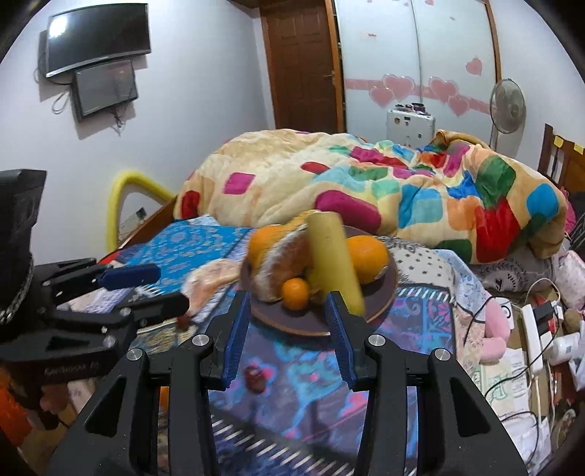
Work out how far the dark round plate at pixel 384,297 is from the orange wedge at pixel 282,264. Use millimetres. approximately 116 millimetres
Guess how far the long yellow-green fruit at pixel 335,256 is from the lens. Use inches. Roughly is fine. approximately 8 inches
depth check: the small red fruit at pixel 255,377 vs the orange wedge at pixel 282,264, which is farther the orange wedge
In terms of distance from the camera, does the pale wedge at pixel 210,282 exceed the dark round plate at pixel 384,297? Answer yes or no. yes
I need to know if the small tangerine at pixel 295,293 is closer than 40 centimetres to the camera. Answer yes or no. yes
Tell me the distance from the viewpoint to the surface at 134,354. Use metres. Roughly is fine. approximately 0.06 metres
